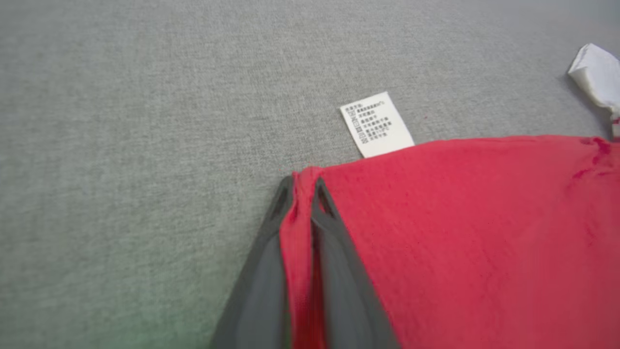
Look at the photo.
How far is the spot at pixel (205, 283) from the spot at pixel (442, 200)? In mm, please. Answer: 102 mm
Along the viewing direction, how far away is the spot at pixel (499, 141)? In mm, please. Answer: 128 mm
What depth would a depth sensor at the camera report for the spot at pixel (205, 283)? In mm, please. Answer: 79 mm
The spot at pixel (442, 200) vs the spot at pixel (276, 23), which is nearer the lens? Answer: the spot at pixel (442, 200)
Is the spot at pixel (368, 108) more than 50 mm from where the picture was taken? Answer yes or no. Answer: yes
